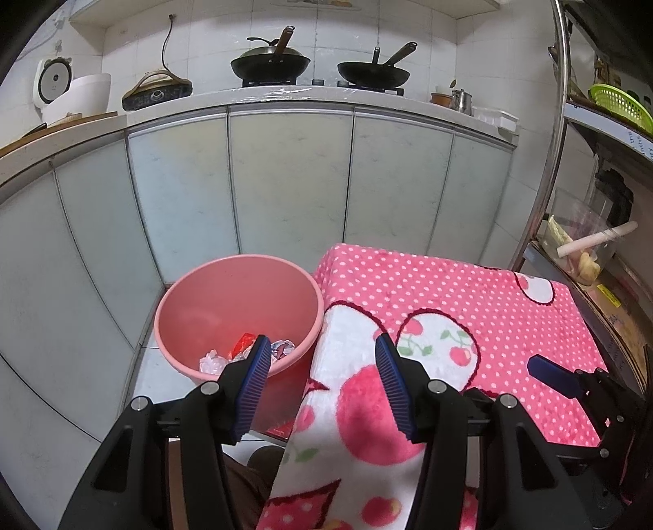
Q: Guess how far the point at column 299, row 440 is from the lens. Answer in a sentence.
A: The point at column 299, row 440 has a depth from the camera of 7.1 in.
Q: How far does the point at column 213, row 263 lie from the point of view of this shot? Answer in a sentence.
A: Relative to the camera, the point at column 213, row 263 sits at a depth of 14.4 in.
Q: Tell me: the point at column 238, row 267 or the point at column 260, row 460, which is nearer the camera? Answer in a sentence.
A: In the depth comparison of the point at column 238, row 267 and the point at column 260, row 460, the closer one is the point at column 238, row 267.
Q: Quick one: depth of the point at column 202, row 364? Answer in a sentence.
A: The point at column 202, row 364 sits 13.4 in from the camera.
Q: From the point at column 213, row 263, how far is the point at column 238, row 267? Answer in a sentence.
A: Between the point at column 213, row 263 and the point at column 238, row 267, the distance is 1.6 in.
Q: How far away from the viewer does the point at column 156, row 211 sit? Answer in a sentence.
A: In camera coordinates, the point at column 156, row 211 has a depth of 29.3 in.
Q: Looking at this photo, what's the depth of the point at column 403, row 149? Answer in a sentence.
A: Measured from the camera, the point at column 403, row 149 is 30.1 in away.
